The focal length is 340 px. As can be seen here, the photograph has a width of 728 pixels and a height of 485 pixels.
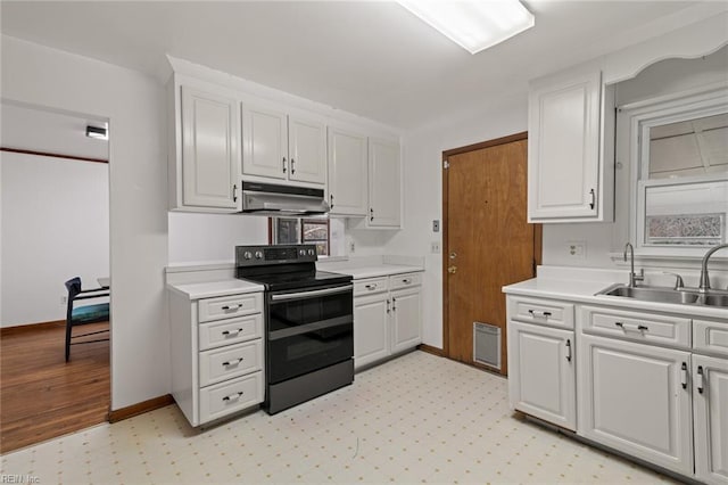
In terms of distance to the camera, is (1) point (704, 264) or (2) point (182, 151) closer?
(1) point (704, 264)

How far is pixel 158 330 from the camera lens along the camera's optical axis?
8.04ft

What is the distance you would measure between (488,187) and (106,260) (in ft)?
17.7

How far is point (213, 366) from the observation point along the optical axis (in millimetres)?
2121

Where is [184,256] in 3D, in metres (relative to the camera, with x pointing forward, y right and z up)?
(2.89, -1.54, -0.12)

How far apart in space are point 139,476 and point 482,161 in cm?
324

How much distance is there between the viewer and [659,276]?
2.10 m

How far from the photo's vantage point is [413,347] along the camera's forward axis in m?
3.57

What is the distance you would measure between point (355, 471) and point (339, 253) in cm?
212

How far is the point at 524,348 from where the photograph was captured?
2.17m

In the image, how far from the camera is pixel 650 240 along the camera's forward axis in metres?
2.19

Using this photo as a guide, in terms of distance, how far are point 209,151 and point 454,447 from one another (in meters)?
2.46

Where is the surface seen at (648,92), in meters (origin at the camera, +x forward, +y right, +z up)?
(2.18, 1.84, 0.97)

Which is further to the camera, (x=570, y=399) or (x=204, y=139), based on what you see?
(x=204, y=139)

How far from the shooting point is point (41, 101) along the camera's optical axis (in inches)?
80.1

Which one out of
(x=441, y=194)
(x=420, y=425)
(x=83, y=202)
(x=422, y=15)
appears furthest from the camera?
(x=83, y=202)

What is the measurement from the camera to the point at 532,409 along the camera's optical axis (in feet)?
7.02

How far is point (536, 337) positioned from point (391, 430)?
1084 millimetres

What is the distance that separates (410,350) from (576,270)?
1.79 metres

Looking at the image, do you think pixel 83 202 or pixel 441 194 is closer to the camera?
pixel 441 194

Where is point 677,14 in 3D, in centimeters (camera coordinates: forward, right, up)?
(177, 164, 119)

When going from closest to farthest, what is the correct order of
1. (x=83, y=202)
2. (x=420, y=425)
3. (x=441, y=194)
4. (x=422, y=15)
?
(x=422, y=15)
(x=420, y=425)
(x=441, y=194)
(x=83, y=202)

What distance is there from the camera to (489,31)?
1866 mm
